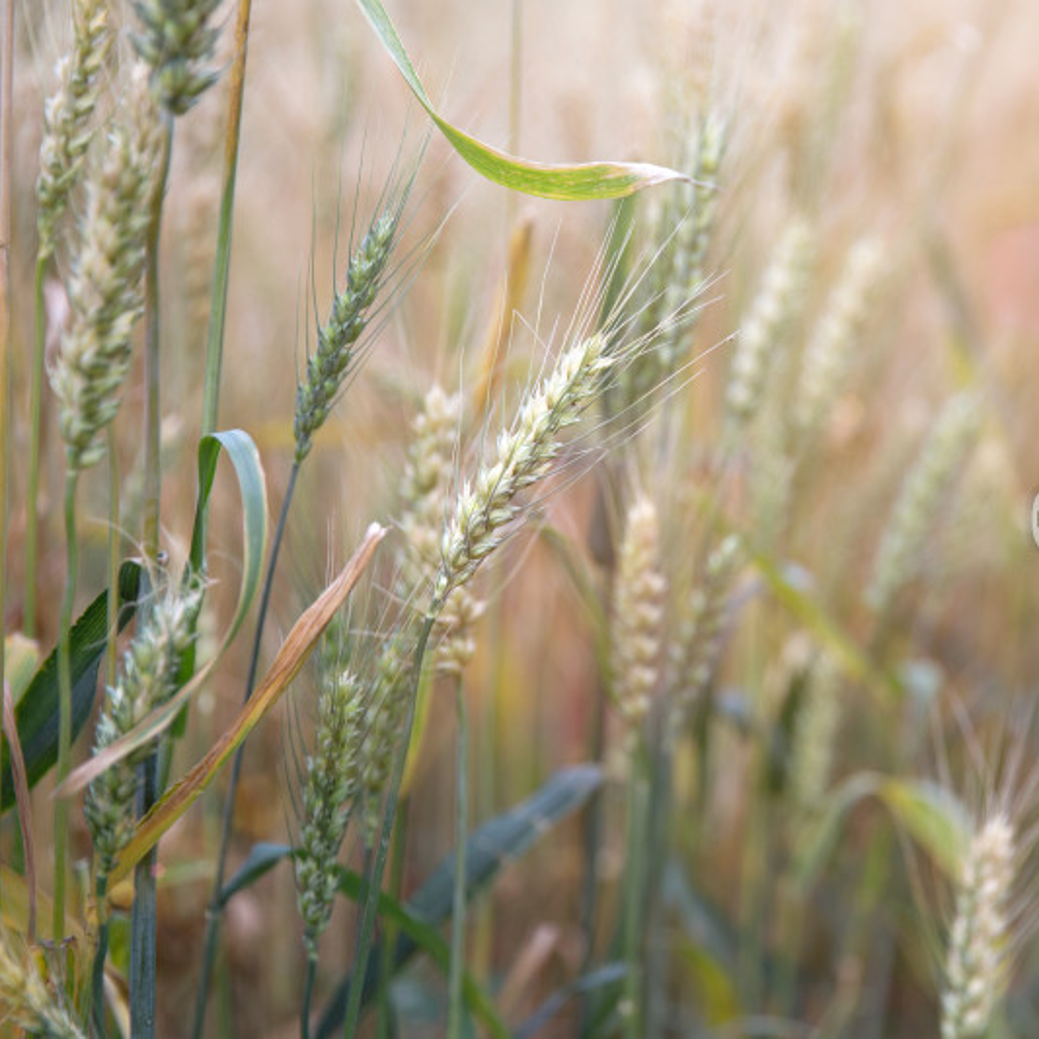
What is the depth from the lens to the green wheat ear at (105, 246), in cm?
49.4
